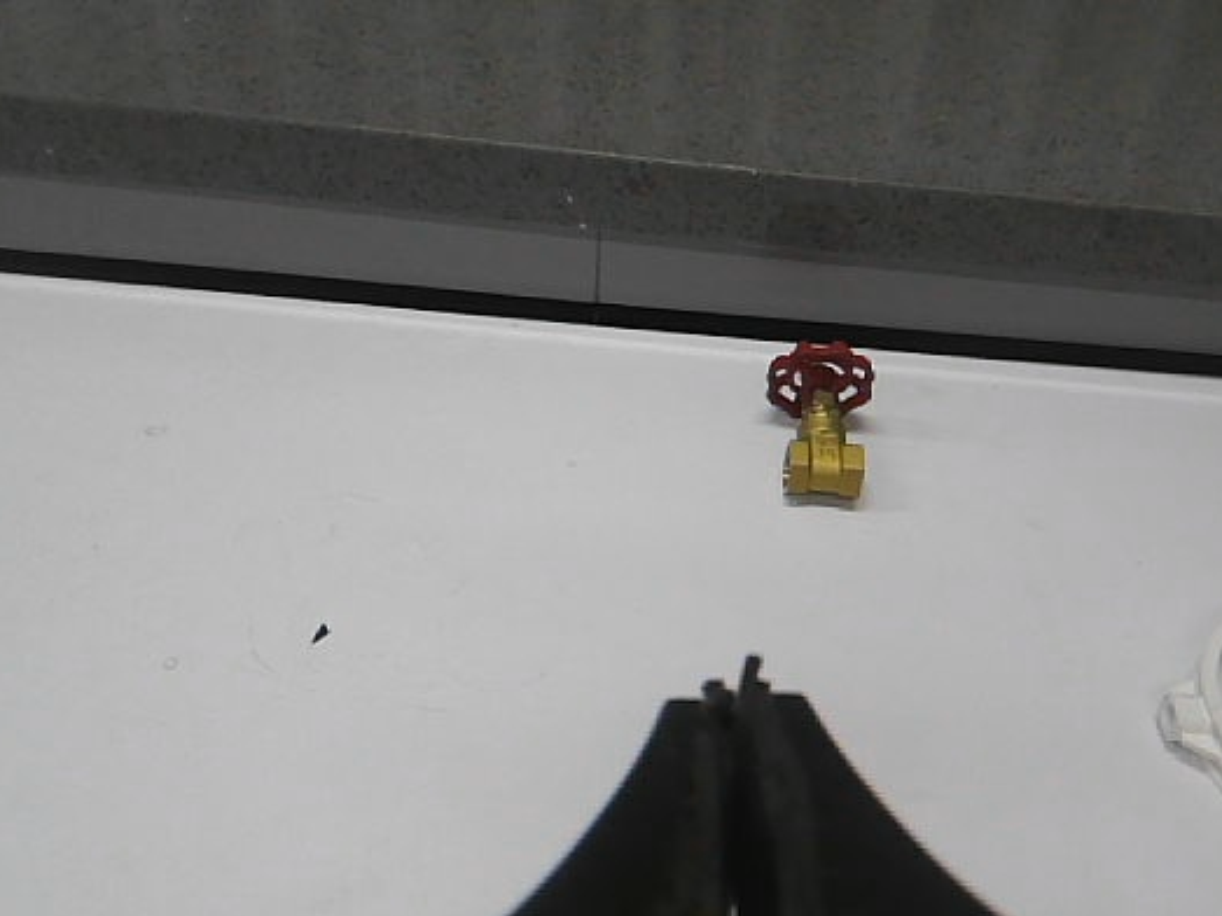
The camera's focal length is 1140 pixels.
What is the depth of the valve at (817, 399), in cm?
55.8
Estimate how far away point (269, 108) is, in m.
0.543
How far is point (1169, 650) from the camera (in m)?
0.475
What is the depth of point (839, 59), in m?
0.596
